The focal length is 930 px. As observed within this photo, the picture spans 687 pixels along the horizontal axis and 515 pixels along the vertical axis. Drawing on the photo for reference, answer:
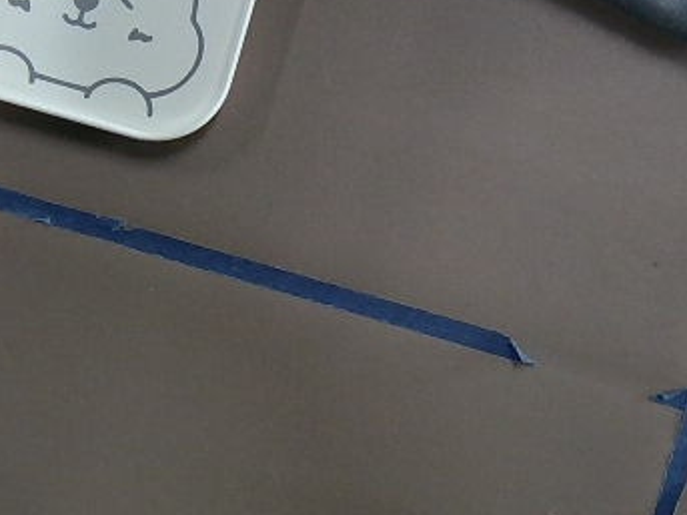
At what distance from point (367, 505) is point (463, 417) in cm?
5.7

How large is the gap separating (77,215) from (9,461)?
11.2 centimetres

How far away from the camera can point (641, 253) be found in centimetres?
40.4

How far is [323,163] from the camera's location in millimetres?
408

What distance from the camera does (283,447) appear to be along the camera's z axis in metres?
0.405

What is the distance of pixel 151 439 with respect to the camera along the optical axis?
406 millimetres

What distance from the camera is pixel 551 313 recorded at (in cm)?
40.4

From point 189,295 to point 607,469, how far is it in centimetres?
19.7

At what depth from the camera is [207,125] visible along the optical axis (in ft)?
1.344

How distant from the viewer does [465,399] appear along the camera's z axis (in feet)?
1.324

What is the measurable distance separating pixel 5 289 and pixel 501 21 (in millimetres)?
249

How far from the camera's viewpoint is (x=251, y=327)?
0.407m

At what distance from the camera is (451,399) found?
1.325ft

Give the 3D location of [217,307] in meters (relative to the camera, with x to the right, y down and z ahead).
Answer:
(-0.056, 0.022, 0.407)

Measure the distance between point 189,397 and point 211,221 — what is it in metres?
0.078

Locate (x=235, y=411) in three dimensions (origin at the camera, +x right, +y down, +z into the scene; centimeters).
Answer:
(-4.7, 6.8, 40.5)

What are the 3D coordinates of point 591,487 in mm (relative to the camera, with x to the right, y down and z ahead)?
(107, 100, 401)

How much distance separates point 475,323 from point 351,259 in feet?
0.200
